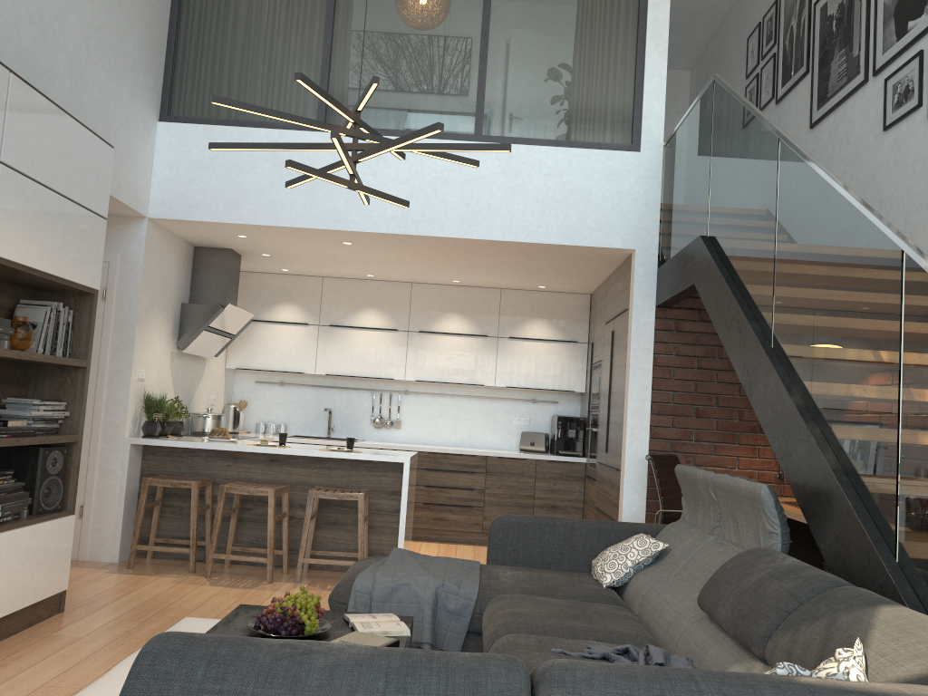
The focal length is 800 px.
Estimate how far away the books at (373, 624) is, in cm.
303.8
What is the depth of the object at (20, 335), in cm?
384.4
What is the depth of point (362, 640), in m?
2.700
